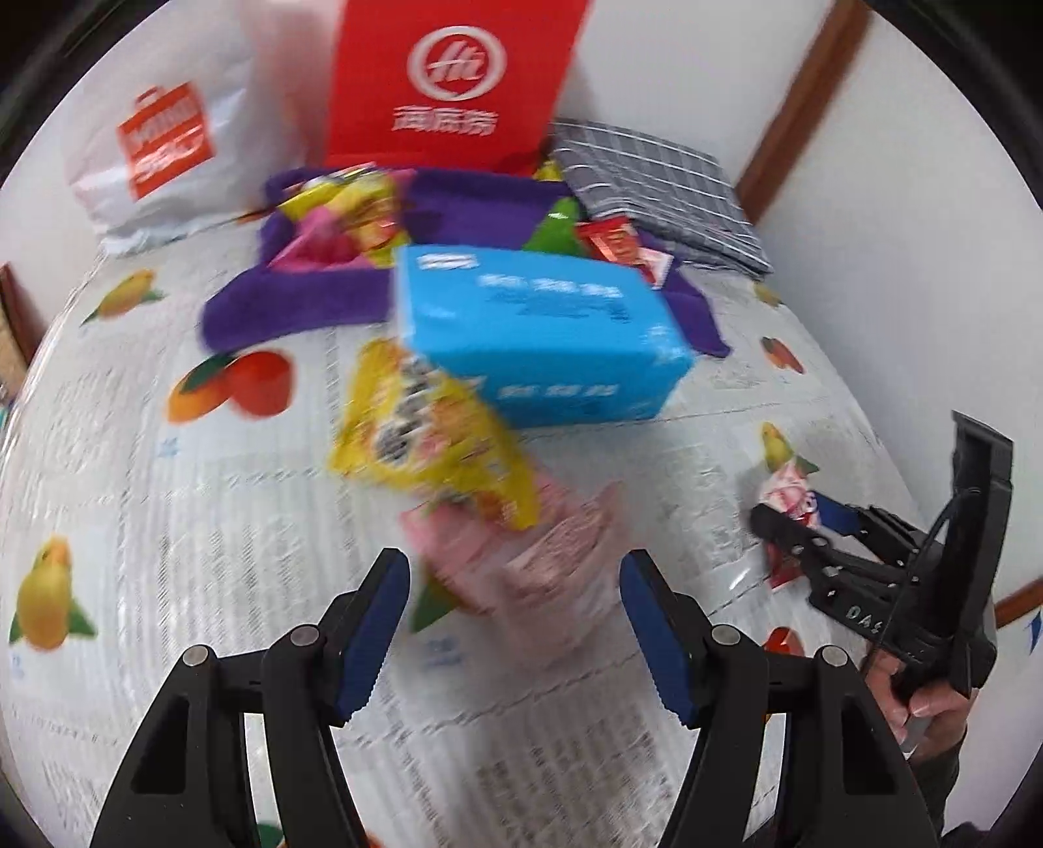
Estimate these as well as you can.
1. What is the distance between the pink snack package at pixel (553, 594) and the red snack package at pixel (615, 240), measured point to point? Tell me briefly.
Roughly 282 millimetres.
